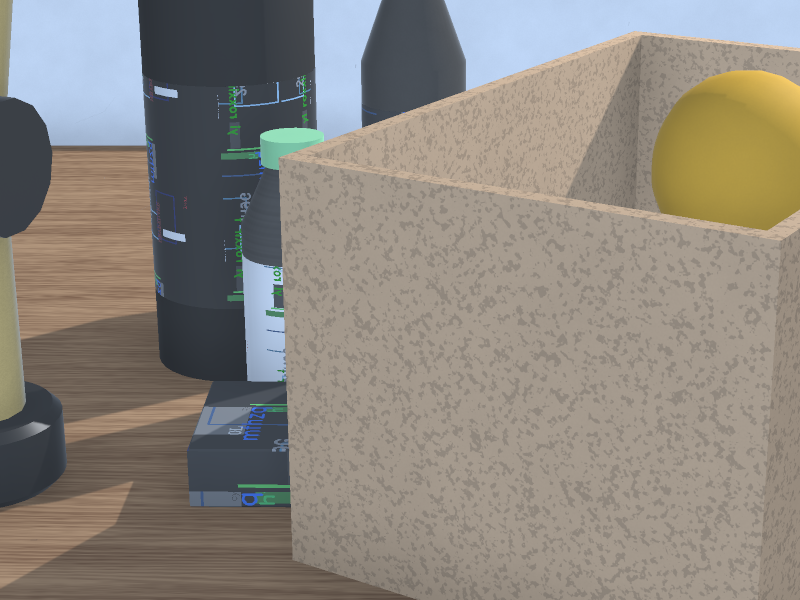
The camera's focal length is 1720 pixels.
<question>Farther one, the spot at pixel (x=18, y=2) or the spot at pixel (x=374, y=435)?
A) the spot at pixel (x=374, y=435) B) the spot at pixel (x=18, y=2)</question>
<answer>B</answer>
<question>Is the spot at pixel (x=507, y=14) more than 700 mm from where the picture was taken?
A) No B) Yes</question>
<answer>B</answer>
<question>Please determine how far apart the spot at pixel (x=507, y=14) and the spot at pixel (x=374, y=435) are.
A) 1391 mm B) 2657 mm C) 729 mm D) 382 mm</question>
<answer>C</answer>
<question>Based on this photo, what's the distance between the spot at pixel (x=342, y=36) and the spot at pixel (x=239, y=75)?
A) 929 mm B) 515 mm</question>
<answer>B</answer>
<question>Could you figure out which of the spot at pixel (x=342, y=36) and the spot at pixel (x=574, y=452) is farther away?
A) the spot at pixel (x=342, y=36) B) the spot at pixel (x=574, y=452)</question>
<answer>A</answer>
